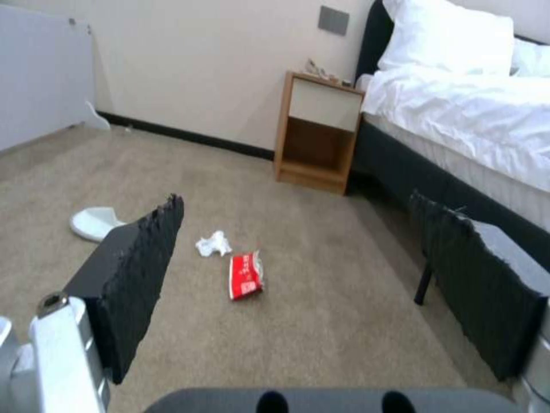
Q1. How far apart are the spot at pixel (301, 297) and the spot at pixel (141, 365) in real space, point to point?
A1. around 43.9 centimetres

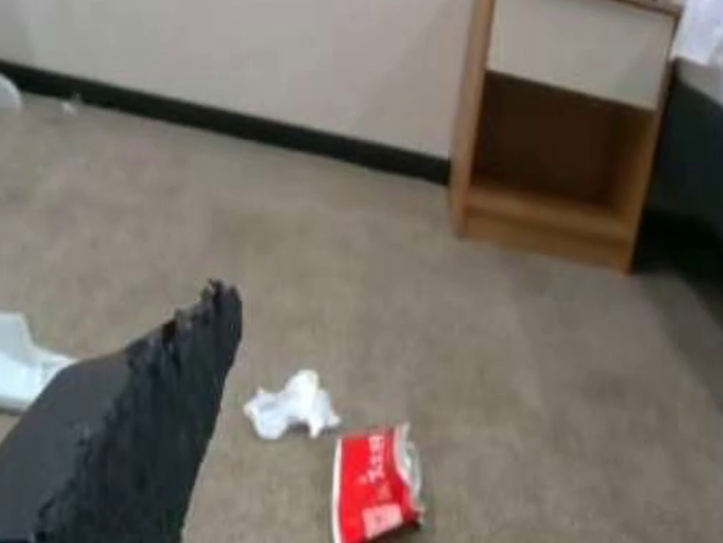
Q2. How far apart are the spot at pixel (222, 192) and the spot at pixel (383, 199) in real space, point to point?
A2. around 35.0 centimetres

